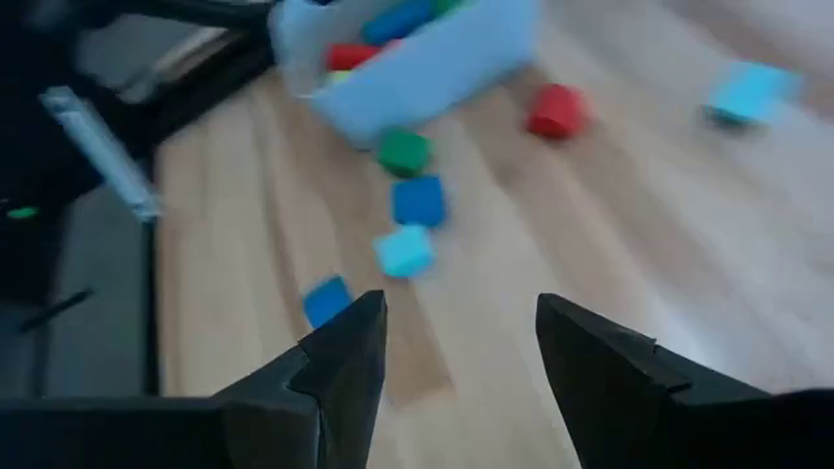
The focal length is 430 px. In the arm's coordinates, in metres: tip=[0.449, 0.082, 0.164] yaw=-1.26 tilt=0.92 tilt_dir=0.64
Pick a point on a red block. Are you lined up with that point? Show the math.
Red block: pixel (557, 121)
Spot straight below the gripper: (551, 395)
Error right in the image: about 0.030 m
Error up in the image: about 0.175 m
Image right, in the arm's axes = (cos(yaw), sin(yaw)) = (cos(-1.26), sin(-1.26)) = (0.306, -0.952)
Image up, in the arm's axes = (-sin(yaw), cos(yaw)) = (0.952, 0.306)
Move = error right * image right + error up * image up = 0.030 * (0.306, -0.952) + 0.175 * (0.952, 0.306) = (0.176, 0.025) m
New position = tip + move = (0.449, 0.082) + (0.176, 0.025) = (0.625, 0.107) m
Length of the move = sqrt(0.176^2 + 0.025^2) = 0.178 m
Lined up (within 0.02 m)? 0.178 >= 0.02, so no
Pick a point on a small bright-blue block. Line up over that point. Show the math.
Small bright-blue block: pixel (418, 203)
Spot straight below the gripper: (551, 395)
Error right in the image: about -0.073 m
Error up in the image: about 0.130 m
Image right, in the arm's axes = (cos(yaw), sin(yaw)) = (cos(-1.26), sin(-1.26)) = (0.306, -0.952)
Image up, in the arm's axes = (-sin(yaw), cos(yaw)) = (0.952, 0.306)
Move = error right * image right + error up * image up = -0.073 * (0.306, -0.952) + 0.130 * (0.952, 0.306) = (0.101, 0.109) m
New position = tip + move = (0.449, 0.082) + (0.101, 0.109) = (0.550, 0.191) m
Length of the move = sqrt(0.101^2 + 0.109^2) = 0.149 m
Already lined up (within 0.02 m)? 0.149 >= 0.02, so no
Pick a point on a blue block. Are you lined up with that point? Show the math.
Blue block: pixel (329, 300)
Spot straight below the gripper: (551, 395)
Error right in the image: about -0.143 m
Error up in the image: about 0.068 m
Image right, in the arm's axes = (cos(yaw), sin(yaw)) = (cos(-1.26), sin(-1.26)) = (0.306, -0.952)
Image up, in the arm's axes = (-sin(yaw), cos(yaw)) = (0.952, 0.306)
Move = error right * image right + error up * image up = -0.143 * (0.306, -0.952) + 0.068 * (0.952, 0.306) = (0.021, 0.157) m
New position = tip + move = (0.449, 0.082) + (0.021, 0.157) = (0.470, 0.239) m
Length of the move = sqrt(0.021^2 + 0.157^2) = 0.158 m
Lined up (within 0.02 m)? 0.158 >= 0.02, so no
